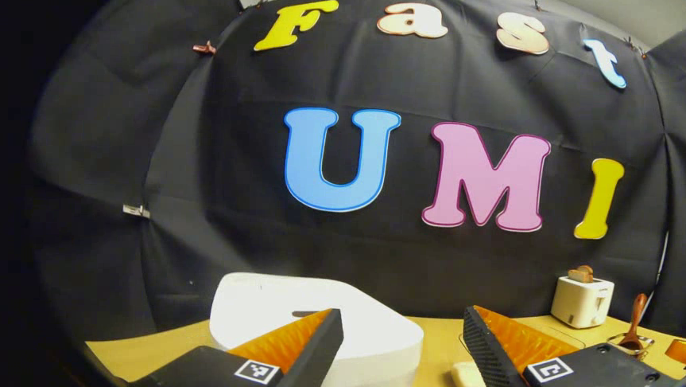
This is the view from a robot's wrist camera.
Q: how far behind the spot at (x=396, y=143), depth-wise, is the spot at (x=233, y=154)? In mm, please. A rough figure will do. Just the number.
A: 103
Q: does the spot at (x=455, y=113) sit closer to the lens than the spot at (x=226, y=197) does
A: yes
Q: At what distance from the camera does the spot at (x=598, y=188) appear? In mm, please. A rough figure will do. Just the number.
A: 464
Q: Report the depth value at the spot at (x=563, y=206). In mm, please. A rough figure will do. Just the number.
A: 504
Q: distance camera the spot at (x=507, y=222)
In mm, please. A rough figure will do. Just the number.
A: 547
